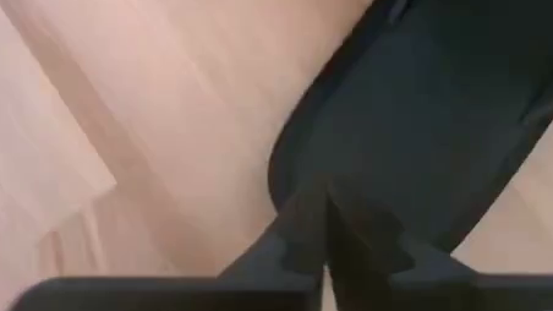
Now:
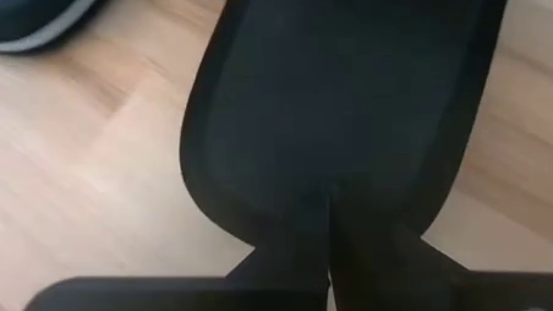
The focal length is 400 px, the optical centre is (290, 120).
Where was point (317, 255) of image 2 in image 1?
on the gripper
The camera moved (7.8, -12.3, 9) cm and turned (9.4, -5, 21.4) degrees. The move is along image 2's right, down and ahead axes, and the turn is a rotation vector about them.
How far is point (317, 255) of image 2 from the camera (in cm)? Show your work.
In image 1: it moves with the camera, so can't triangulate
Depth: about 6.4 cm
